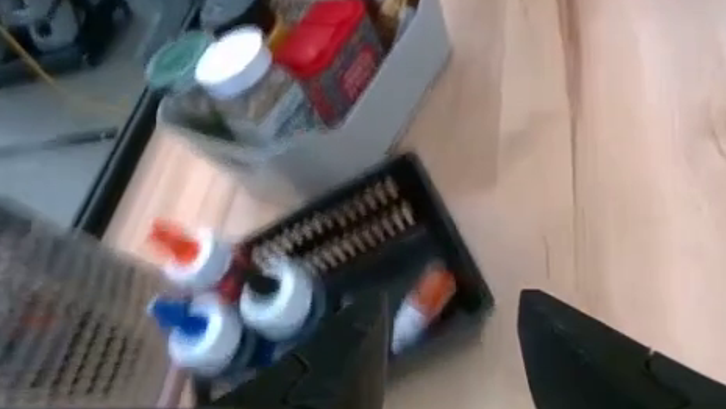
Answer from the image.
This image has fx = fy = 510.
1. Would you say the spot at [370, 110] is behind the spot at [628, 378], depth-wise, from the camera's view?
yep
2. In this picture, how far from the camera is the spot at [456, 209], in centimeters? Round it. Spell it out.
thirty-two centimetres
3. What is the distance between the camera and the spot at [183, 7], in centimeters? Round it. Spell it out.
two hundred sixty-eight centimetres
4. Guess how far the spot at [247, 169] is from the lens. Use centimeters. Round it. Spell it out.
thirty-four centimetres
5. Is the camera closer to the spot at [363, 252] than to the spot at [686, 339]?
nope
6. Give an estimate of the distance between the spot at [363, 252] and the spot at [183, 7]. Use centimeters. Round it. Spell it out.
two hundred seventy-two centimetres
